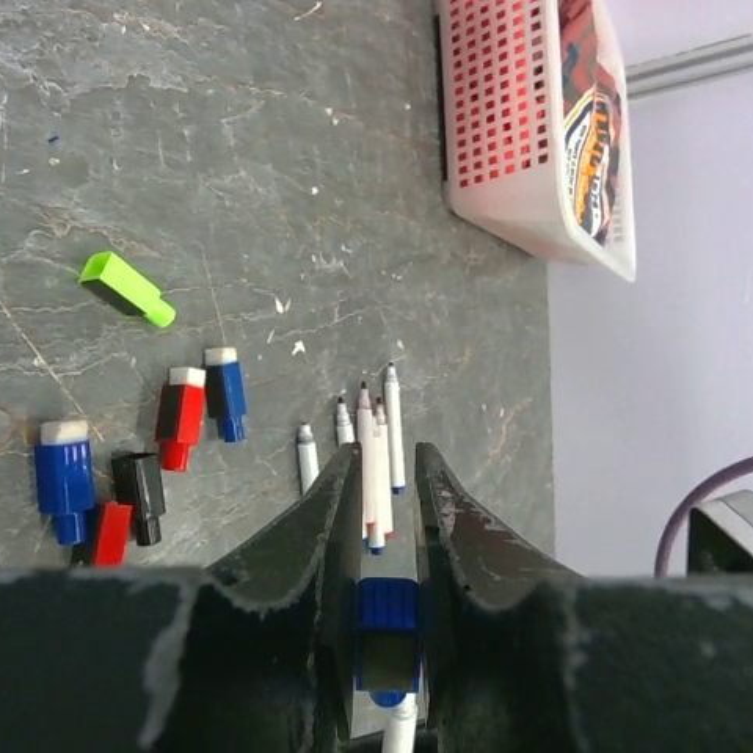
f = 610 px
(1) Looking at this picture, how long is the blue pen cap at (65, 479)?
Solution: 40 millimetres
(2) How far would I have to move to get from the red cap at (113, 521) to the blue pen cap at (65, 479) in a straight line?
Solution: 23 millimetres
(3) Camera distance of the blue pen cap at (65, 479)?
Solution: 194 millimetres
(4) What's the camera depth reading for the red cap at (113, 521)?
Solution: 206 millimetres
